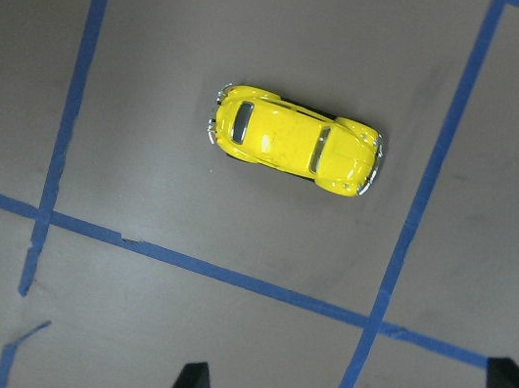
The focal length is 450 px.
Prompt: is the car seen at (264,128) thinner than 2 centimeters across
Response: no

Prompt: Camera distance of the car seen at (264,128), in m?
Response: 0.28

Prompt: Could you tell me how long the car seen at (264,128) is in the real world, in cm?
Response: 11

